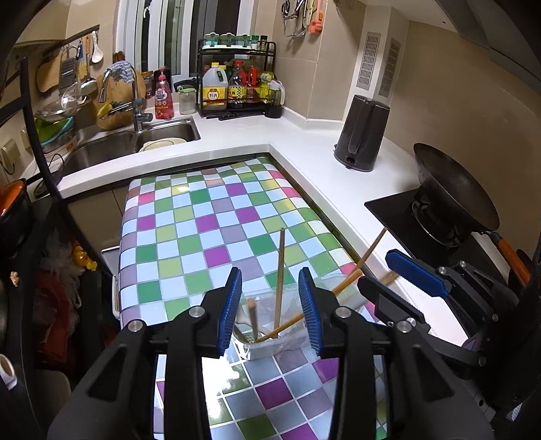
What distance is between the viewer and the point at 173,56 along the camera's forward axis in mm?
794

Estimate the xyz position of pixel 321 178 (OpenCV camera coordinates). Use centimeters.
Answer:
(14.7, -12.0, 57.9)

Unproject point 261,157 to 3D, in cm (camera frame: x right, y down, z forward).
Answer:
(-3.2, -22.8, 72.7)

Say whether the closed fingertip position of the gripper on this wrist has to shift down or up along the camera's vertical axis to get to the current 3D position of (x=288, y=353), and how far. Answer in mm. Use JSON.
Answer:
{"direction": "down", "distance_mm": 184}

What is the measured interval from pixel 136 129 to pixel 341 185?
37.96 inches

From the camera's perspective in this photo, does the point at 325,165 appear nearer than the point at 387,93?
Yes

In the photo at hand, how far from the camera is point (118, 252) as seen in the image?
70.7cm

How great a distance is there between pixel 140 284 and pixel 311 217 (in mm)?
425

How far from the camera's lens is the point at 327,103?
2.655 ft

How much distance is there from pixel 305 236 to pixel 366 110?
0.41 m

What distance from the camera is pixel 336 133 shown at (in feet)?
2.96

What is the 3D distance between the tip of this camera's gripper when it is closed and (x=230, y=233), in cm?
34.2

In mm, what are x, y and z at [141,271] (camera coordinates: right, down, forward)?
(-261, 104, 352)

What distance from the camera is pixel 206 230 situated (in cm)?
45.7

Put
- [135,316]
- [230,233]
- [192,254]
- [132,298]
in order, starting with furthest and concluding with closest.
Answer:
[230,233]
[192,254]
[132,298]
[135,316]

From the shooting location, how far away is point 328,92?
76.6 centimetres

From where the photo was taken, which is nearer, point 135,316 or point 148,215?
point 135,316

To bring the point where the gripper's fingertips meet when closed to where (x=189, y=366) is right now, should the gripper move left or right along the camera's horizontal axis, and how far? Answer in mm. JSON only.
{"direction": "left", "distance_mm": 26}

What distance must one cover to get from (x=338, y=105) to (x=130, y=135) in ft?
3.33

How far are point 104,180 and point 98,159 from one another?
0.32 metres

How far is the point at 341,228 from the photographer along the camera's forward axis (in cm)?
47.4

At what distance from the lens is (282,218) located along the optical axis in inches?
19.99

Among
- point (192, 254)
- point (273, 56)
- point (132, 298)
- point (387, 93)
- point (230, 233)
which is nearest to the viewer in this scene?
point (132, 298)

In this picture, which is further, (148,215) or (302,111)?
(302,111)

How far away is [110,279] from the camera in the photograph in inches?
28.77

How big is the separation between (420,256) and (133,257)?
2.137ft

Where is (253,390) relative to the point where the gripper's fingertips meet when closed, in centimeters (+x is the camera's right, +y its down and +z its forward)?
(-2.6, 22.7, 11.0)
